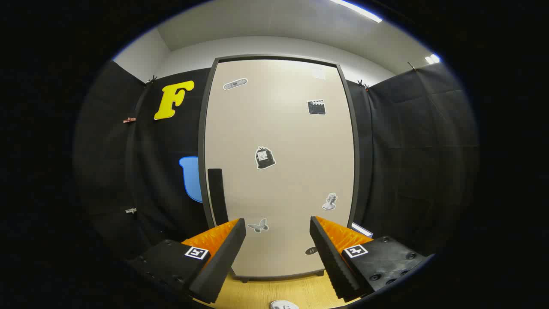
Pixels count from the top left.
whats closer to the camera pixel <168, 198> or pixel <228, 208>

pixel <228, 208>

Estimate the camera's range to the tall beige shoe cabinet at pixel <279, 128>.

285 mm

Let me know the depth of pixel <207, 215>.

272 mm

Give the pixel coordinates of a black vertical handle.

<217, 195>

